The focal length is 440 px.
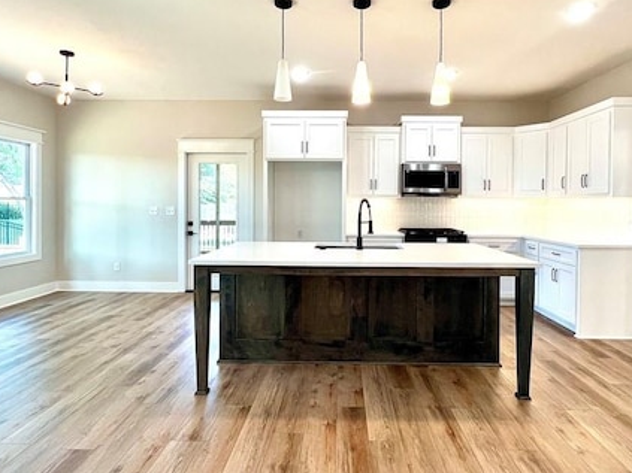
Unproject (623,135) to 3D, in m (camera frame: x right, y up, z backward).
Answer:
(2.86, 0.94, -3.93)

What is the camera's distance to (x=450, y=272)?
2.74 meters

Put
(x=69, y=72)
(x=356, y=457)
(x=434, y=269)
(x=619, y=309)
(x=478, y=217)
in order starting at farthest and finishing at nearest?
(x=478, y=217) > (x=69, y=72) > (x=619, y=309) > (x=434, y=269) > (x=356, y=457)

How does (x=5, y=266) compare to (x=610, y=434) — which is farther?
(x=5, y=266)

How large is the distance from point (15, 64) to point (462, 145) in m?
5.06

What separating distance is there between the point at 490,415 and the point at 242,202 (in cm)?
427

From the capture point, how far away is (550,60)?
4115 millimetres

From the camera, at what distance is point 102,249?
621 centimetres

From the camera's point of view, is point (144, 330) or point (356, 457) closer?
point (356, 457)

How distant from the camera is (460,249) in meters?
3.35

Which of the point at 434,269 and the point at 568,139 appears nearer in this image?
the point at 434,269

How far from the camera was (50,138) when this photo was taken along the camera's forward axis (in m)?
6.01

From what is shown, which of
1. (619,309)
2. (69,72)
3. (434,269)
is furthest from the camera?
(69,72)

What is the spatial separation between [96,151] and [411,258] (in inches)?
198

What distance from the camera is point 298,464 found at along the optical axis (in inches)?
82.9

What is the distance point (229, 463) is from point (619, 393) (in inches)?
97.2

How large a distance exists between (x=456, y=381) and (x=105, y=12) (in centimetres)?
374

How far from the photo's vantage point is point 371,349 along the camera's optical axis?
3.40 meters

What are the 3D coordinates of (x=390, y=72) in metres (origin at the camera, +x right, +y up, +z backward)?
(0.80, 1.75, -4.58)

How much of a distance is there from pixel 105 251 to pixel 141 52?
9.80 feet

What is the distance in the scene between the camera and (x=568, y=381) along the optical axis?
3058mm

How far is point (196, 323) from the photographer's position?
290cm

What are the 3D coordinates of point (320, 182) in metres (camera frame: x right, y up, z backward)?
(0.07, 0.73, -5.89)
